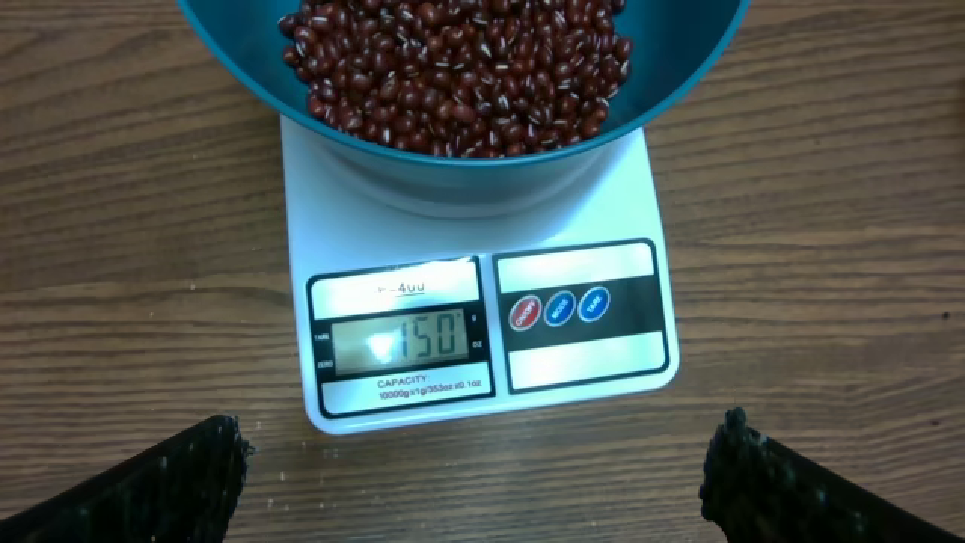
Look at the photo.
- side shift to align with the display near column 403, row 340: 31 mm to the left.
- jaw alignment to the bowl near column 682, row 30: 64 mm to the right, 73 mm up.
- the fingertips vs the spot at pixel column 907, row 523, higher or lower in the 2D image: Higher.
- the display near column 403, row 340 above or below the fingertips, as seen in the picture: Above.
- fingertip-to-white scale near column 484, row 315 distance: 102 mm.
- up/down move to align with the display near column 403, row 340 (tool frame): 37 mm down.
